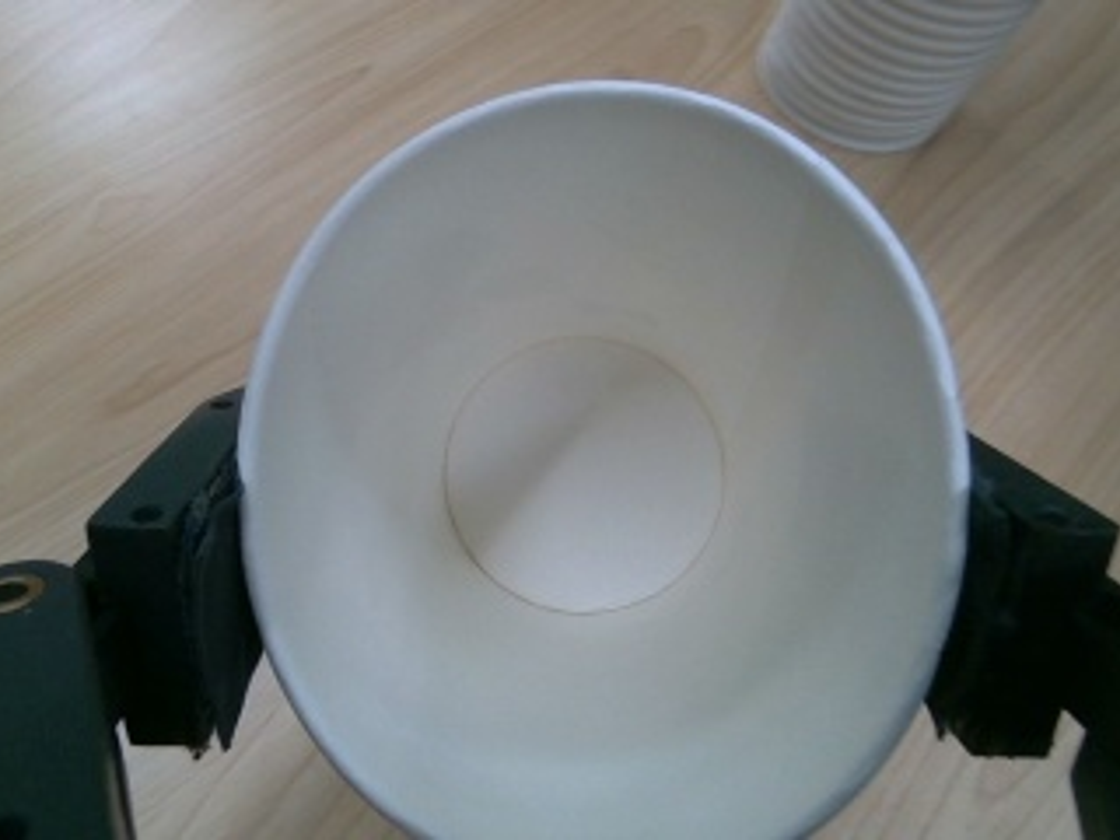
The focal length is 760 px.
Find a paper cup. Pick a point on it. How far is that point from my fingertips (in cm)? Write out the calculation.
Where the fingertips would meet: at (543, 434), depth ≈ 11.2 cm
Paper cup: at (593, 474), depth ≈ 12.7 cm
Forward = object depth - fingertip depth = 12.7 - 11.2 = 1.5 cm
Right of the fingertips ≈ 1.0 cm
Down from the fingertips ≈ 0.7 cm
Total distance = √(forward² + right² + down²) = √(1.5² + 1.0² + 0.7²) = 1.9 cm
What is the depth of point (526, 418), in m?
0.128
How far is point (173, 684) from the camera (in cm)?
7.1
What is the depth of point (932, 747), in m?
0.188
